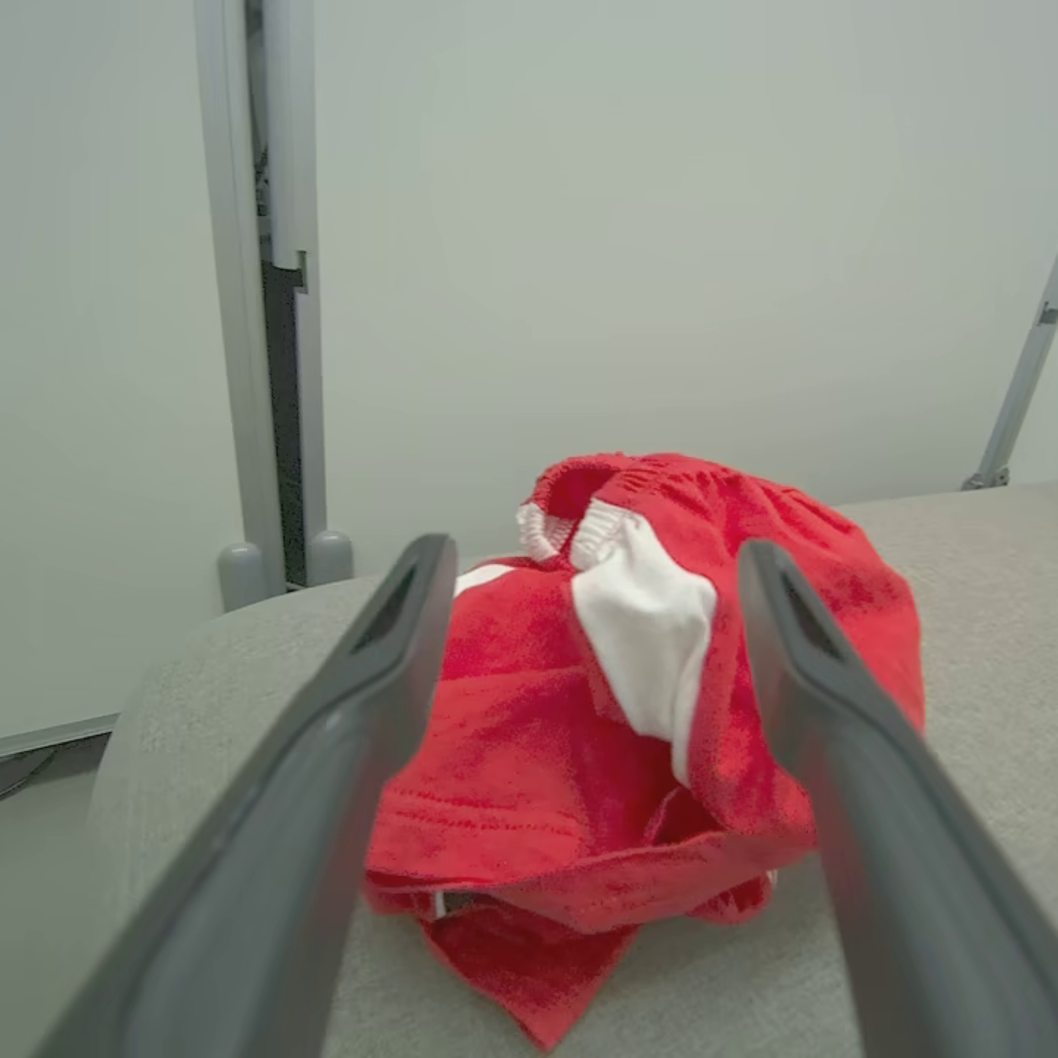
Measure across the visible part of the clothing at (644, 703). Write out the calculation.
True size ≈ 17.4 cm
Opposite edges: (436, 954), (813, 501)
Size in pixels = √((813 - 436)² + (954 - 501)²) = 589 px
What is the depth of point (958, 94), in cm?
81.5
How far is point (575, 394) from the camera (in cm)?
75.6
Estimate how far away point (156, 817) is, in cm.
27.7
